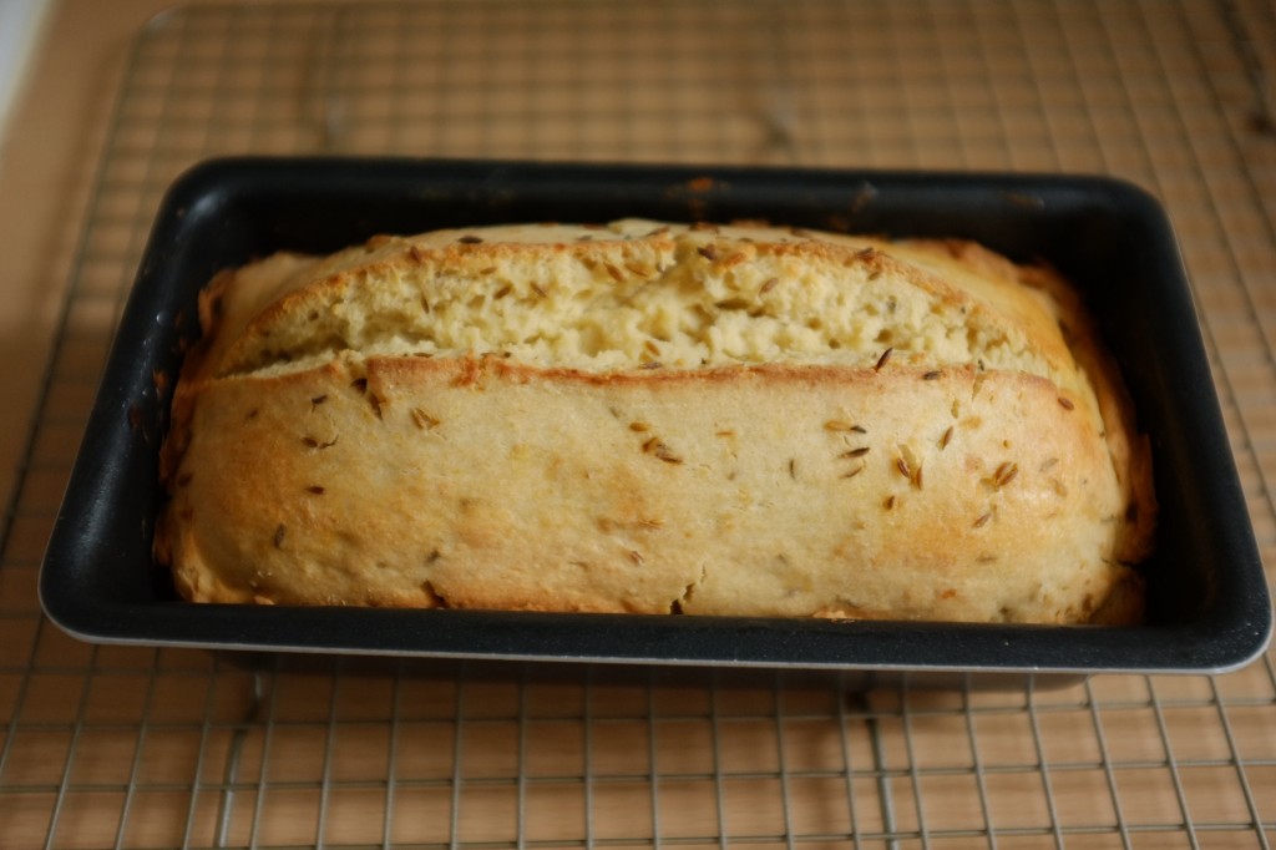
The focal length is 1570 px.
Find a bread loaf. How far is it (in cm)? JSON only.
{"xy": [659, 426], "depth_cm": 33.7}
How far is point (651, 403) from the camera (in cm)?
33.8
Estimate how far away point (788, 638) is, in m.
0.314
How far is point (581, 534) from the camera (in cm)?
33.4
